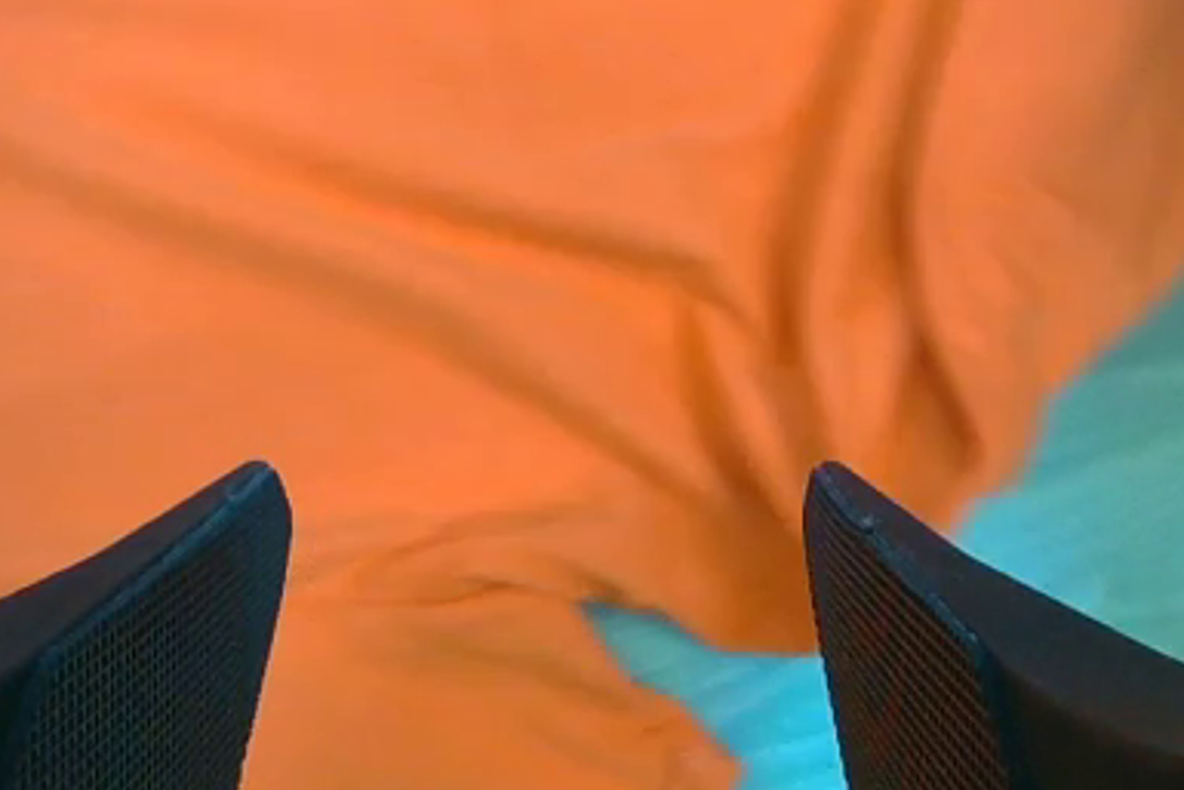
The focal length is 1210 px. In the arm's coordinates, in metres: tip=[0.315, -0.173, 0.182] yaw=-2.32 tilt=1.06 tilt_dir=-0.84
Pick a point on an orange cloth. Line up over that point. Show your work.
Orange cloth: pixel (530, 66)
Going straight down, the gripper lands at: (469, 526)
Offset right in the picture ≈ 0.015 m
Offset up in the picture ≈ 0.125 m
Picture right, in the arm's axes = (cos(yaw), sin(yaw)) = (cos(-2.32), sin(-2.32)) = (-0.681, -0.732)
Picture up, in the arm's axes = (-sin(yaw), cos(yaw)) = (0.732, -0.681)
Move = offset right · picture right + offset up · picture up = 0.015 · (-0.681, -0.732) + 0.125 · (0.732, -0.681) = (0.081, -0.096) m
Target = tip + move = (0.315, -0.173) + (0.081, -0.096) = (0.396, -0.269) m
Length of the move = √(0.081² + (-0.096)²) = 0.126 m
Lined up to begin with (within 0.02 m)? 0.126 ≥ 0.02, so no
